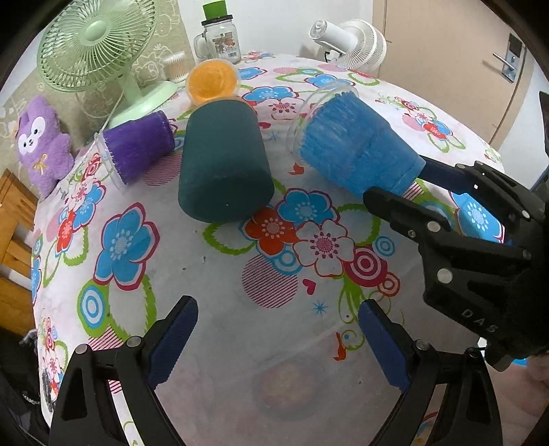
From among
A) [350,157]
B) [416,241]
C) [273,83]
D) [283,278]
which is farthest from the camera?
[273,83]

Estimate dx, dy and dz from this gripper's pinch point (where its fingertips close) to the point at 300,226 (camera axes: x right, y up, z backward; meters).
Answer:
(0.018, 0.044, -0.022)

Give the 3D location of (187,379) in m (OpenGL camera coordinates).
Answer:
(-0.059, -0.093, -0.108)

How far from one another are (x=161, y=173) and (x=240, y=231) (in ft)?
0.411

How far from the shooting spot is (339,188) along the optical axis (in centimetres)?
16.5

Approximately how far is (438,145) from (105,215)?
0.411 m

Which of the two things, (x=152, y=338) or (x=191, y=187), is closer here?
(x=152, y=338)

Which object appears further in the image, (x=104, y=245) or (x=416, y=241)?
(x=104, y=245)

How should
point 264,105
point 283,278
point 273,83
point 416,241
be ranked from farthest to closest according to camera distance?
point 273,83 > point 264,105 > point 283,278 > point 416,241

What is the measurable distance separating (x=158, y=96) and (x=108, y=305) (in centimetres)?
39.4

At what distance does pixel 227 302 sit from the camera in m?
0.131

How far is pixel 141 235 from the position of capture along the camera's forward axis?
6.38 inches

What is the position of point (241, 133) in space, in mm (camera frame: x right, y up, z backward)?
(-25, 74, -135)

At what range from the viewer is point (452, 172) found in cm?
10.5

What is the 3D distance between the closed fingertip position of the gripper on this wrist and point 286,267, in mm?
19

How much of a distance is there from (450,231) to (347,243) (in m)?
0.074

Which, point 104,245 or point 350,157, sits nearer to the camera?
point 350,157

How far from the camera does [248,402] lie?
10.0 cm

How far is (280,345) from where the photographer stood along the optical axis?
0.116 metres

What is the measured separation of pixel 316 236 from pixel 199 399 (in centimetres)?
14.0

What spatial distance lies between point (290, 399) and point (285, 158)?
0.192 meters

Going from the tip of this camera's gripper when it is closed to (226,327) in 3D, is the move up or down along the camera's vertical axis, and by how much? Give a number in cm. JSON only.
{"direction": "down", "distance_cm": 2.2}

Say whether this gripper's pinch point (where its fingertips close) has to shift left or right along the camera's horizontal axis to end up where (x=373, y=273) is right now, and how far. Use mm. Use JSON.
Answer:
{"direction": "right", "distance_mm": 66}

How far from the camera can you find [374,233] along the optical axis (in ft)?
0.473

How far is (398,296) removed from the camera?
0.122 m

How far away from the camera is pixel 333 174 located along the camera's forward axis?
0.132 metres

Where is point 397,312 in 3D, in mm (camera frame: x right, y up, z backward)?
(80, -48, -117)
